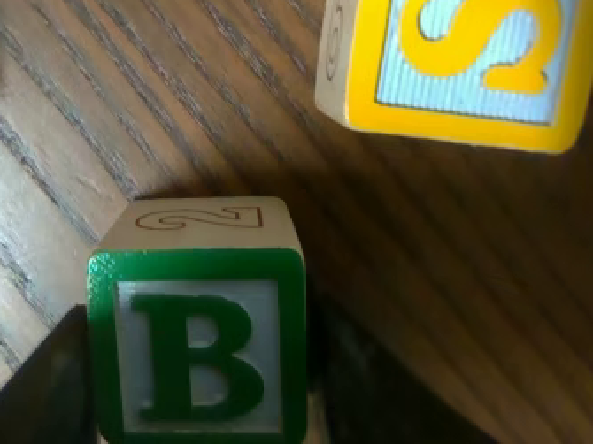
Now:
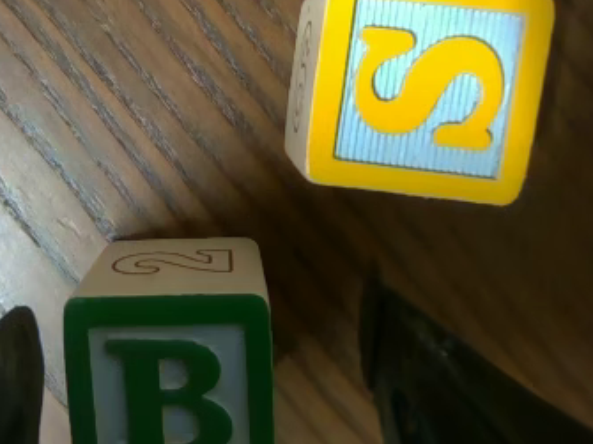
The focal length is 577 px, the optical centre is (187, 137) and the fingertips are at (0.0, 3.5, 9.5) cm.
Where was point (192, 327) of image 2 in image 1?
[222, 283]
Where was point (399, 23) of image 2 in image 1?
out of view
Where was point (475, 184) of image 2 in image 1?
[527, 131]
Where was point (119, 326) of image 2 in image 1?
[145, 281]
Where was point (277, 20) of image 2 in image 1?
out of view
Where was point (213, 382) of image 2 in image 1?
[243, 341]
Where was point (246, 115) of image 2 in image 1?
[274, 68]
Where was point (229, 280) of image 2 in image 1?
[259, 235]
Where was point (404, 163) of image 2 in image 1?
[450, 108]
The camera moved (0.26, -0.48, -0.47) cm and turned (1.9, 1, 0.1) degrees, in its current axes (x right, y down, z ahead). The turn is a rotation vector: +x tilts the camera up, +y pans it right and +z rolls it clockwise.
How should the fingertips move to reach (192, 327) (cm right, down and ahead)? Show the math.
Match in image 1: (222, 283)
Lens distortion: small
Without the rotation = (222, 283) rotated by (-1.9, -1, -0.1) degrees = (212, 303)
Parallax in y = 303 - 327 = -24 px
Pixels from centre = 303 - 137 = 166 px
Depth = (focal length * move down - pixels from centre * move ahead) / parallax = (577 * (-0.48) - 166 * (-0.47)) / (-24) = (-276.96 - (-78.02)) / (-24) = -198.94 / (-24) = 8.3 cm
Right of the camera = (x - centre x) * depth / focal length = (192 - 187) * 8.3 / 577 = 0.1 cm
Down from the camera = (y - centre y) * depth / focal length = (327 - 137) * 8.3 / 577 = 2.7 cm
Offset = (right, down, depth) - fingertips = (0.1, 2.7, 8.3) - (0.0, 3.5, 9.5) = (0.1, -0.8, -1.2) cm
Between the fingers? maybe
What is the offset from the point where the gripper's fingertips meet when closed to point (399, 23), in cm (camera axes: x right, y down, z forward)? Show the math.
Match in image 1: out of view, so can't triangulate
Estimated depth ≈ 7.6 cm
Right of the camera = (x - centre x) * depth / focal length = (399 - 187) * 7.6 / 577 = 2.8 cm
Down from the camera = (y - centre y) * depth / focal length = (23 - 137) * 7.6 / 577 = -1.5 cm
Offset = (right, down, depth) - fingertips = (2.8, -1.5, 7.6) - (0.0, 3.5, 9.5) = (2.8, -5.0, -1.9) cm
Between the fingers? no
